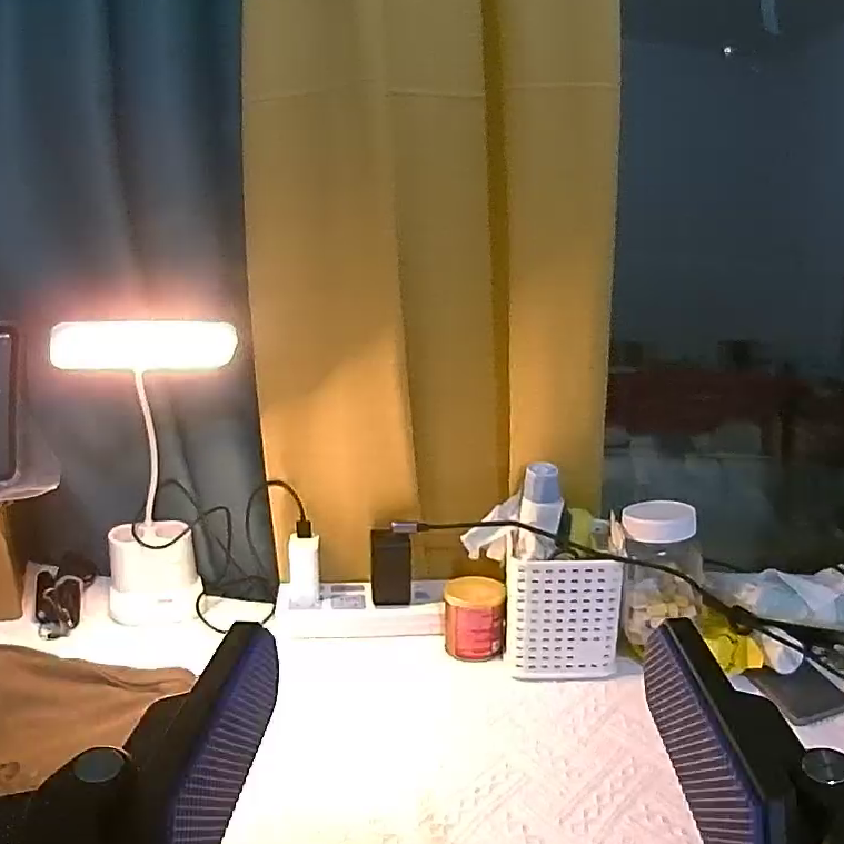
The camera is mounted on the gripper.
For the brown shirt seen at (2, 717) to get to the white basket seen at (565, 606), it must be dragged across the image to the right.
The brown shirt seen at (2, 717) is the target; the vertical direction the lamp needs to travel in the image is down.
the depth move for the brown shirt seen at (2, 717) to reach the lamp, relative to the camera, is farther
